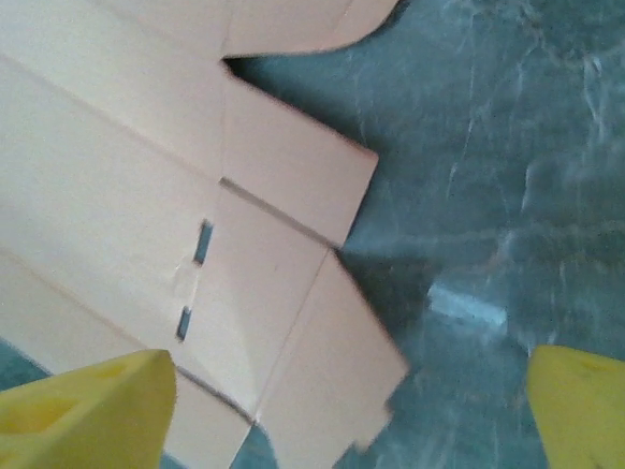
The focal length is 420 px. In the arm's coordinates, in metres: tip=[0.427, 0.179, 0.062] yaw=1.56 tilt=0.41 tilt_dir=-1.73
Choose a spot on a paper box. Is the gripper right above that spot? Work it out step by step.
Paper box: pixel (177, 206)
Spot straight below the gripper: (399, 280)
Error right in the image ≈ -0.080 m
Error up in the image ≈ 0.012 m
Image right, in the arm's axes = (cos(yaw), sin(yaw)) = (cos(1.56), sin(1.56)) = (0.011, 1.000)
Image up, in the arm's axes = (-sin(yaw), cos(yaw)) = (-1.000, 0.011)
Move = error right × image right + error up × image up = -0.080 × (0.011, 1.000) + 0.012 × (-1.000, 0.011) = (-0.013, -0.080) m
New position = tip + move = (0.427, 0.179) + (-0.013, -0.080) = (0.414, 0.099) m
Distance to move = √((-0.013)² + (-0.080)²) = 0.081 m
Lined up (within 0.02 m)? 0.081 ≥ 0.02, so no
